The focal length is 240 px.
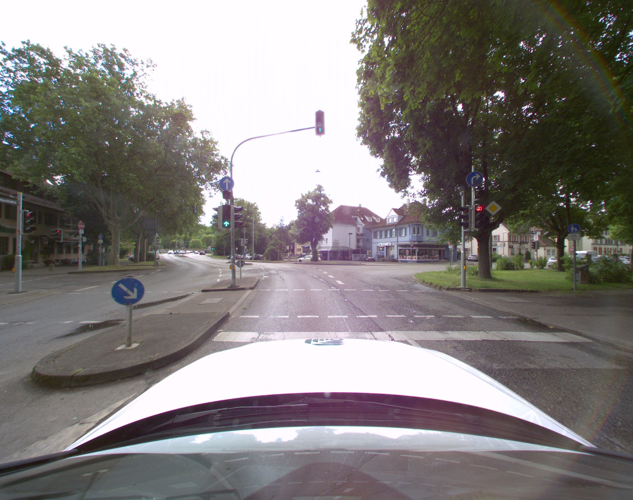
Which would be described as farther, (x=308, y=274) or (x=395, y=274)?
(x=395, y=274)

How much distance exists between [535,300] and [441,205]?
6935 millimetres

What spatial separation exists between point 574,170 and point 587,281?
28.2ft

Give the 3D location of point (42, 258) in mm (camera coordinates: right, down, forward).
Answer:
(-30011, 1024, 25501)

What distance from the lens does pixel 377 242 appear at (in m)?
52.0

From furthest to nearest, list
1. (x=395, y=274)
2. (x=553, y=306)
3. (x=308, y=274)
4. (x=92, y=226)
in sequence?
1. (x=92, y=226)
2. (x=395, y=274)
3. (x=308, y=274)
4. (x=553, y=306)

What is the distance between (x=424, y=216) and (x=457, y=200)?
8.60 feet

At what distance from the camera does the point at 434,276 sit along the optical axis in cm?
1501

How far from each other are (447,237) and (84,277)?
78.9ft

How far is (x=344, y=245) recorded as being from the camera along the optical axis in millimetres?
57325

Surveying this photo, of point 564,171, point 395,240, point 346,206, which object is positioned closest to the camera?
point 564,171

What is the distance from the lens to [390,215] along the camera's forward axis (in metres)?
49.1

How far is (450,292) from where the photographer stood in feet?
30.2

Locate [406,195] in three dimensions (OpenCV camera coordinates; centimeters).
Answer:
(638, -391, 1778)

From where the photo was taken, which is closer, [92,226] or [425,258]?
[92,226]

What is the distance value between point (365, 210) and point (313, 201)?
109 feet

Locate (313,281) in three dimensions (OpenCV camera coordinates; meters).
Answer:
(-0.39, 1.68, 12.37)

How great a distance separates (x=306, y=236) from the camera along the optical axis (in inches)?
1452

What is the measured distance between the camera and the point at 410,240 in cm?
4020

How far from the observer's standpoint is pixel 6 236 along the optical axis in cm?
2107

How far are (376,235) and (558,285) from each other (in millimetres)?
41583

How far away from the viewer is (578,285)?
1126 cm

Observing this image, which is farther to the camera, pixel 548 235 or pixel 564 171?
pixel 548 235
